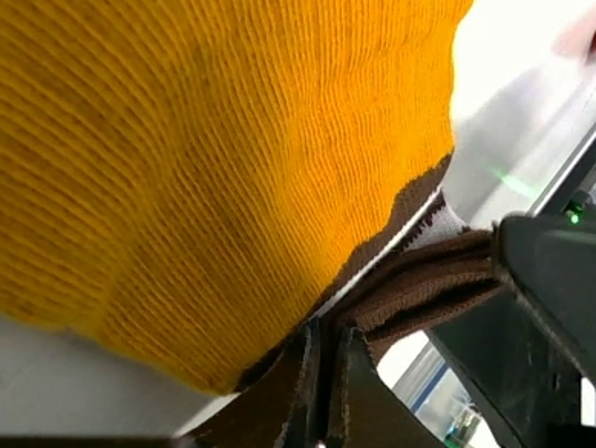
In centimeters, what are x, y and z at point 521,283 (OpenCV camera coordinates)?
(5.1, 1.3, 13.3)

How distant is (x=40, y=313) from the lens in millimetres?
74

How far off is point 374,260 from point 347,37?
6.5 centimetres

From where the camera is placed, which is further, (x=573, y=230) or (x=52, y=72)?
(x=573, y=230)

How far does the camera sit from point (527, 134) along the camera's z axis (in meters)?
0.240

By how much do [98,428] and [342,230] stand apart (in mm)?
58

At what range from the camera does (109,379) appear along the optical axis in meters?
0.099

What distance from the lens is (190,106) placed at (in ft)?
0.250

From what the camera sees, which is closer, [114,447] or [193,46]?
[114,447]

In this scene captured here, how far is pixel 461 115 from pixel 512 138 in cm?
7.1

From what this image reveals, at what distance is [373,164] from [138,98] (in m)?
0.060

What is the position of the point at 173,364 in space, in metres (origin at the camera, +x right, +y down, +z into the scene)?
(-0.020, 0.023, 0.101)

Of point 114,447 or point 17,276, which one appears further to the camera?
point 17,276

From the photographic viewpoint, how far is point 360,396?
0.094 meters

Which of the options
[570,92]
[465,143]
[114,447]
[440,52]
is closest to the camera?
[114,447]

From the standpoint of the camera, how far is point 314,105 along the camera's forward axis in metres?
0.096

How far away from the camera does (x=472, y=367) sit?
18.3 centimetres

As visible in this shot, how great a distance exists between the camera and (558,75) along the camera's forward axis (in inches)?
9.08

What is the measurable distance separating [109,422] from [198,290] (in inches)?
1.23

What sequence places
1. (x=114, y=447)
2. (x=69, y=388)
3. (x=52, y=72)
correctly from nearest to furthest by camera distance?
(x=114, y=447), (x=52, y=72), (x=69, y=388)

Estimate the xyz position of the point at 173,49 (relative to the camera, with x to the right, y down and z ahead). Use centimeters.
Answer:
(-1.4, -1.9, 7.0)

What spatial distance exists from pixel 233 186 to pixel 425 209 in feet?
0.249

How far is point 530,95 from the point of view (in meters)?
0.213
